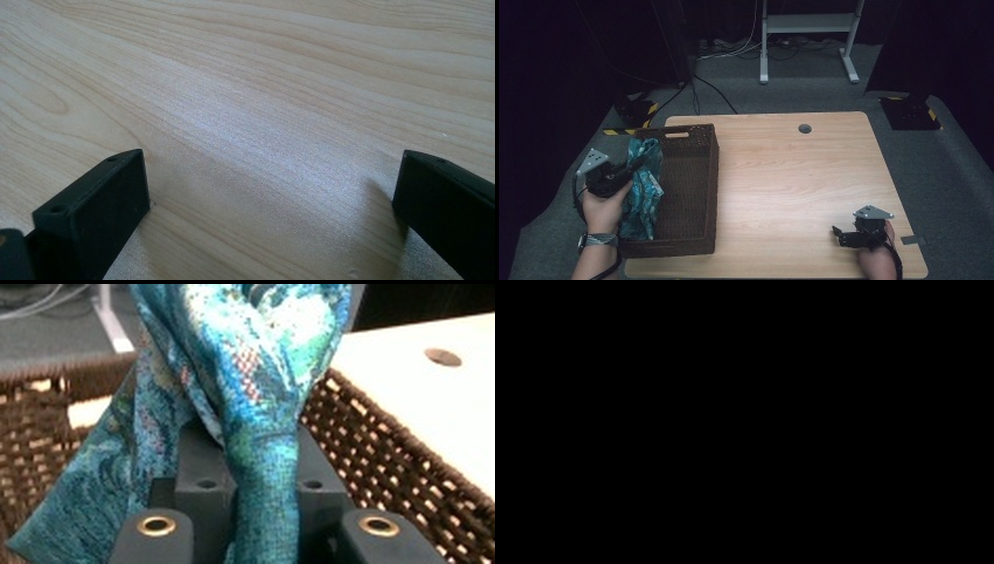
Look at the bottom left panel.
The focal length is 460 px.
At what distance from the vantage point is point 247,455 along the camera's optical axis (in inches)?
3.32

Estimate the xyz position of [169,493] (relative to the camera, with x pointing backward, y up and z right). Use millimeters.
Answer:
(-85, -13, -15)

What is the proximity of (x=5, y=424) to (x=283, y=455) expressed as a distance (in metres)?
0.24

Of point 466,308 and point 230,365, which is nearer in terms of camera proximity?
point 230,365

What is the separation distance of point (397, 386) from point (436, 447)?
0.344 feet

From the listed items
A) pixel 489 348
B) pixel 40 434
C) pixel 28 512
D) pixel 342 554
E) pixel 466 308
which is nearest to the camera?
pixel 342 554

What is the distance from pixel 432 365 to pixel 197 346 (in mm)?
574

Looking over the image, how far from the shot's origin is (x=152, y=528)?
72mm

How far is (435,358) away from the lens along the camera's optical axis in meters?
0.62

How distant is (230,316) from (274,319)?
0.036 ft

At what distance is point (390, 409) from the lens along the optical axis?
517 mm

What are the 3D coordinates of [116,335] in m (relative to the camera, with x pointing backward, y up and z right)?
(-1.666, 0.329, -0.488)

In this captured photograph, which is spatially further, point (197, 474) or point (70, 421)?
point (70, 421)

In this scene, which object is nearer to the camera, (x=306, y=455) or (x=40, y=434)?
(x=306, y=455)

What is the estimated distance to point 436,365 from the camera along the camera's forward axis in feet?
2.00

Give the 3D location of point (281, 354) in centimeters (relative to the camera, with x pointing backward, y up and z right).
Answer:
(-9.0, 1.3, 0.6)

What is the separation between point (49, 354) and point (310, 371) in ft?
5.42

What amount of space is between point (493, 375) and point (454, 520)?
417 millimetres

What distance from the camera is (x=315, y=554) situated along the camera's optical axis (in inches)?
3.23

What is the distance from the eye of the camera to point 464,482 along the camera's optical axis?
0.25m

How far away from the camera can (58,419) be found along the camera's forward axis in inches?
11.42

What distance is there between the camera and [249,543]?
8.0cm

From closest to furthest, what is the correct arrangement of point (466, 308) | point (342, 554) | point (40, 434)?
point (342, 554) < point (40, 434) < point (466, 308)
